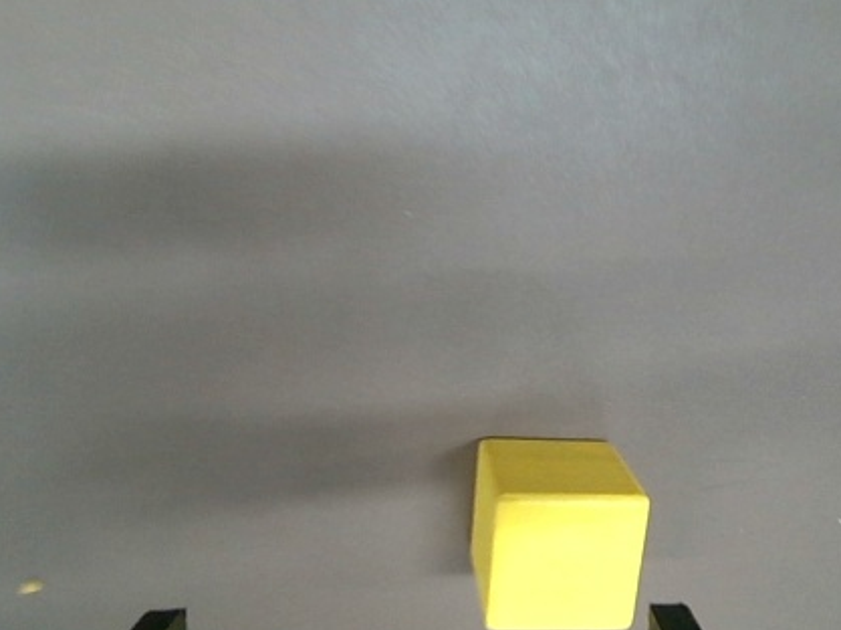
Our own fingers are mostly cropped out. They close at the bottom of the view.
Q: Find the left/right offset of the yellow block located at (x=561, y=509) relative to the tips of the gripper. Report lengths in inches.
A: Right: 1.5 in.
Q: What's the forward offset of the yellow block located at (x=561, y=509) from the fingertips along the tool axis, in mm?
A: 76 mm.
